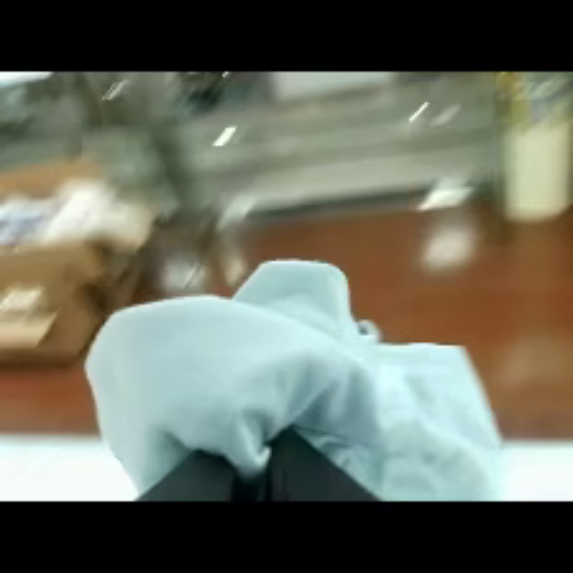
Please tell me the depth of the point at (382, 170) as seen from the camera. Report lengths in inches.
approx. 39.7 inches
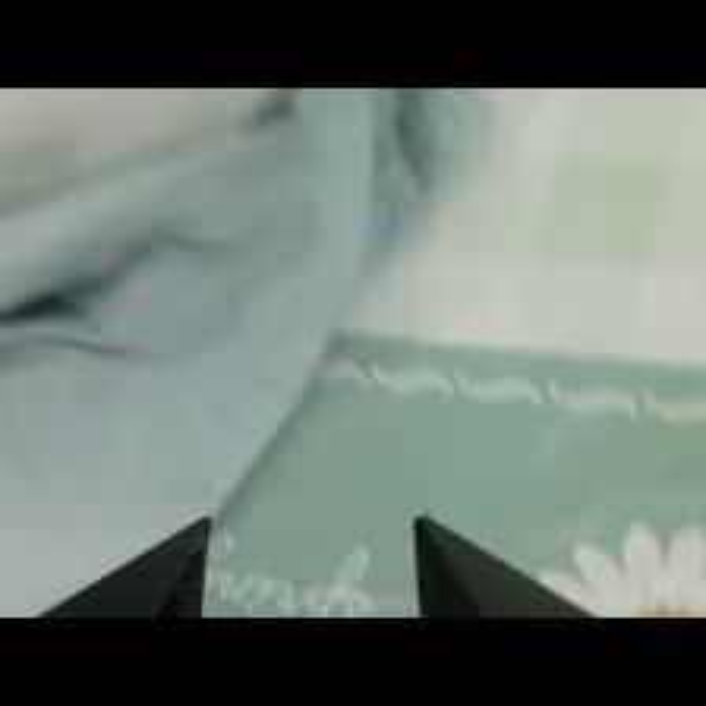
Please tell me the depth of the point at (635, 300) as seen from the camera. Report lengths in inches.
approx. 10.5 inches
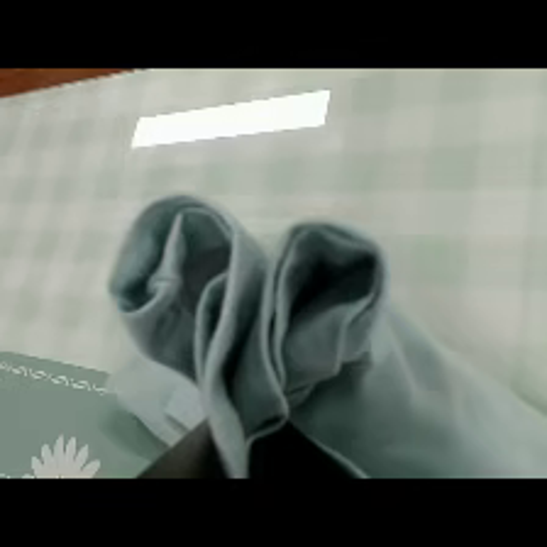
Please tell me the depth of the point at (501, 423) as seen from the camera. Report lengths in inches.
approx. 13.7 inches
